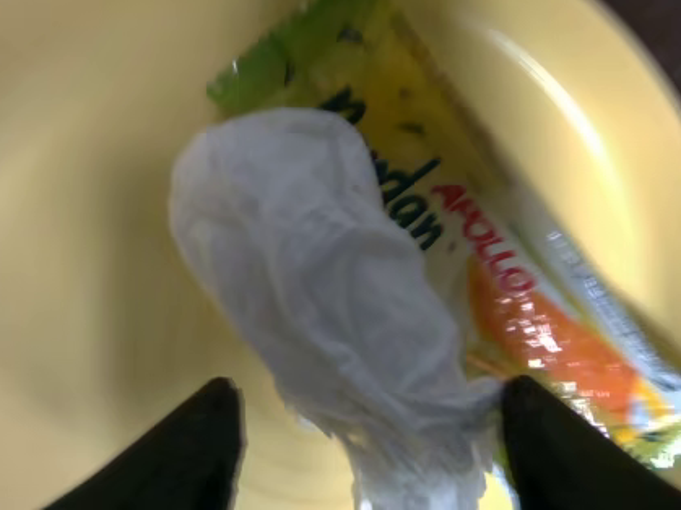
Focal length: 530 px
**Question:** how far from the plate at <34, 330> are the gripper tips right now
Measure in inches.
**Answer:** I'd put it at 2.7 in.

